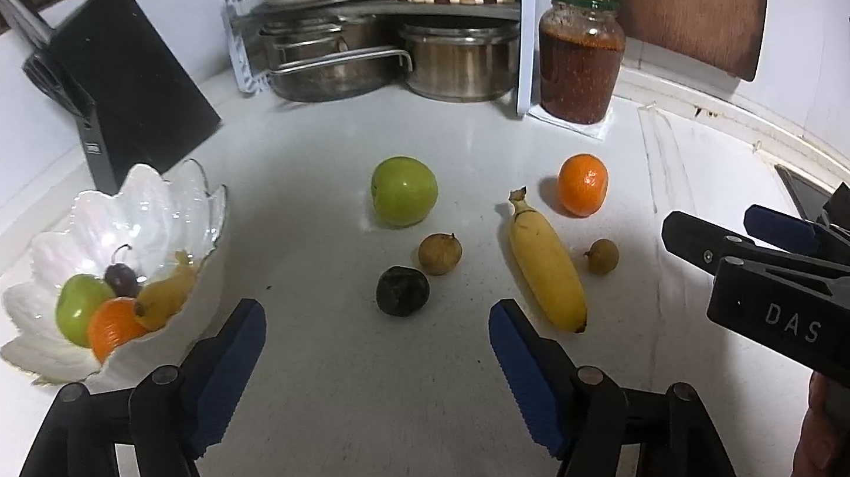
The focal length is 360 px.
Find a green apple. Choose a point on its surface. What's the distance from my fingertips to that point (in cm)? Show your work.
Where the fingertips would meet: at (375, 303), depth ≈ 13.1 cm
Green apple: at (405, 190), depth ≈ 23.7 cm
Ahead = object depth - fingertip depth = 23.7 - 13.1 = 10.6 cm
Right of the fingertips ≈ 1.9 cm
Down from the fingertips ≈ -4.7 cm
Total distance = √(ahead² + right² + down²) = √(10.6² + 1.9² + (-4.7)²) = 11.7 cm
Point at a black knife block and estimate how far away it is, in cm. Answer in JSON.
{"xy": [148, 113], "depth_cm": 32.4}
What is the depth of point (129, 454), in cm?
13.3
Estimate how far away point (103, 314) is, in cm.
14.9
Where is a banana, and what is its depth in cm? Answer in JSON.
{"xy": [548, 270], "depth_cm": 18.7}
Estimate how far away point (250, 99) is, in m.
0.507
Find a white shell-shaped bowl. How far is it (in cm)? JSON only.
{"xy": [161, 216], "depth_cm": 24.7}
